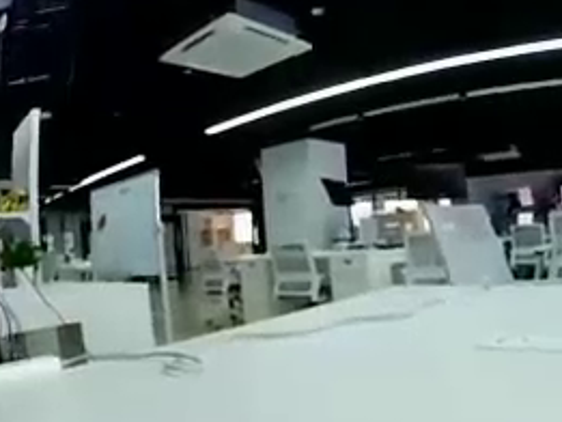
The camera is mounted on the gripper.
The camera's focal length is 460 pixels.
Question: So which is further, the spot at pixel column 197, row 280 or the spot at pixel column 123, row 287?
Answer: the spot at pixel column 197, row 280

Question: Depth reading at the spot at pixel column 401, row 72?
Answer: 4.08 m

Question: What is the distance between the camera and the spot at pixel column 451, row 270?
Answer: 1.35 m

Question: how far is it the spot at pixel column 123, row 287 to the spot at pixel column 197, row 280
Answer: 2.97 m

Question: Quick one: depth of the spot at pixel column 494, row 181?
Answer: 4.94 m

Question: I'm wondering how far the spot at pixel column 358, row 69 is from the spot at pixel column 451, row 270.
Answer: 3.32 m

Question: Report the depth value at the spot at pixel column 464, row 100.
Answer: 4.76 m

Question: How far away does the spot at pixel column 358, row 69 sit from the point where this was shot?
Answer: 4.27 m

